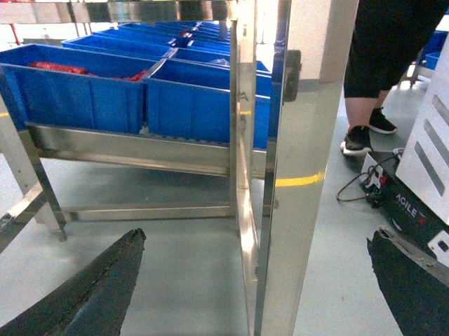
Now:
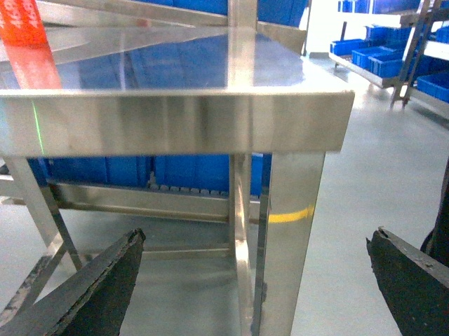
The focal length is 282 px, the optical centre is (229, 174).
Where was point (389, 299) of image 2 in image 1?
on the gripper
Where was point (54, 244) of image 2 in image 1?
[32, 192]
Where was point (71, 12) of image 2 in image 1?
out of view
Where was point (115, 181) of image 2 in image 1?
[103, 127]
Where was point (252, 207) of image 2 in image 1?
[256, 156]
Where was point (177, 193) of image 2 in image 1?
[173, 140]
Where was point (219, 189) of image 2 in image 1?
[220, 140]
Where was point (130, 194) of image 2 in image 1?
[120, 140]
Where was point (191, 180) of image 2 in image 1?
[188, 127]
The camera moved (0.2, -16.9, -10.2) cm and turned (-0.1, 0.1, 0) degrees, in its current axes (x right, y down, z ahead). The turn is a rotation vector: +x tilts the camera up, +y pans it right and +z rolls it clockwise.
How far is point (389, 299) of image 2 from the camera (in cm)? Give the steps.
Same point in image 1: it moves with the camera, so can't triangulate
Depth: about 8.9 cm
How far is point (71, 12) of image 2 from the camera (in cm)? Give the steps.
Same point in image 1: out of view, so can't triangulate
Depth: about 63.1 cm
